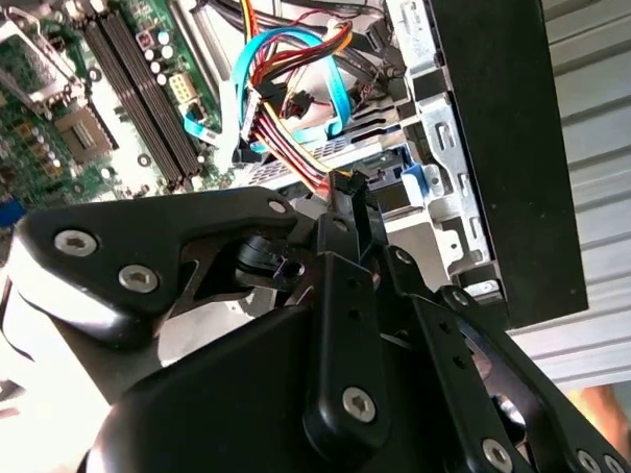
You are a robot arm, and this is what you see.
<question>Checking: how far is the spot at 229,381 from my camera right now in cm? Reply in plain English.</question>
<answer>6.6 centimetres from the camera.</answer>
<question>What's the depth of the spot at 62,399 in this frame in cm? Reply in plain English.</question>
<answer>I'd say 7.0 centimetres.</answer>
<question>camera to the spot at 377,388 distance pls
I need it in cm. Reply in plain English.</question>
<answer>About 7.1 centimetres from the camera.</answer>
